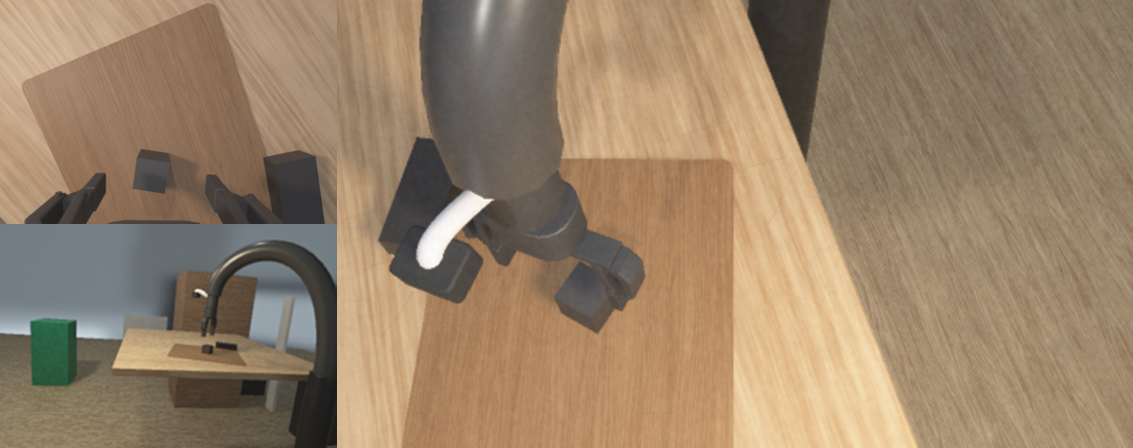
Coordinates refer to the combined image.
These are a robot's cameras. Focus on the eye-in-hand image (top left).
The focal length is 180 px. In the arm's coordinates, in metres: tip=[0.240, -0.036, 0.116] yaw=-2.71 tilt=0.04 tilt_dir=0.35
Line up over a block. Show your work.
Block: pixel (151, 171)
Spot straight below the gripper: (157, 168)
Offset right in the picture ≈ -0.007 m
Offset up in the picture ≈ -0.003 m
Picture right, in the arm's axes = (cos(yaw), sin(yaw)) = (cos(-2.71), sin(-2.71)) = (-0.908, -0.418)
Picture up, in the arm's axes = (-sin(yaw), cos(yaw)) = (0.418, -0.908)
Move = offset right * picture right + offset up * picture up = -0.007 * (-0.908, -0.418) + (-0.003) * (0.418, -0.908) = (0.005, 0.006) m
Target = tip + move = (0.240, -0.036) + (0.005, 0.006) = (0.245, -0.030) m
Length of the move = sqrt(0.005^2 + 0.006^2) = 0.008 m
Lined up before moving (within 0.02 m)? 0.008 < 0.02, so yes
